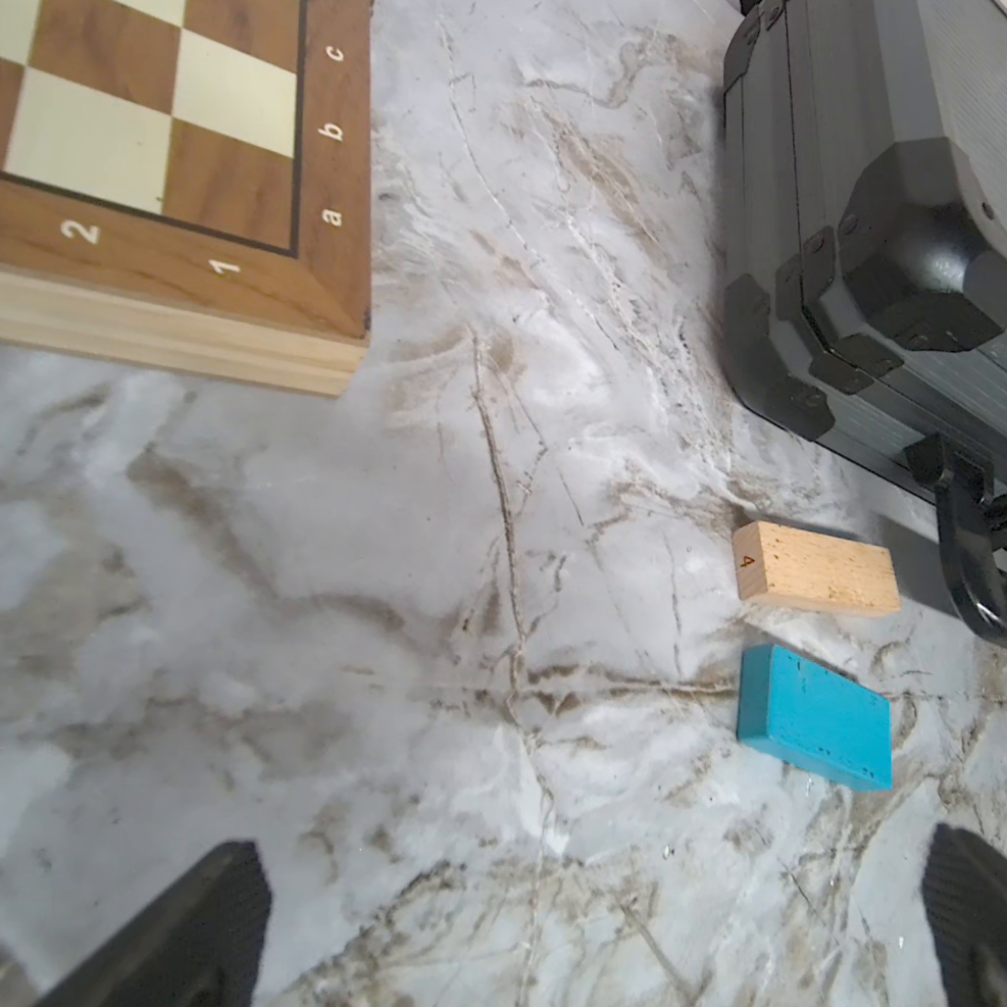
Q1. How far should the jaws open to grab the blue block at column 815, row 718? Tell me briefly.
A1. Looks like 33 millimeters.

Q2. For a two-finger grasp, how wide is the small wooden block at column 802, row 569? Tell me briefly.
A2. 27 millimeters wide.

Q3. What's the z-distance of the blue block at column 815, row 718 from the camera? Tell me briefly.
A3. The camera is 227 millimeters from the blue block at column 815, row 718.

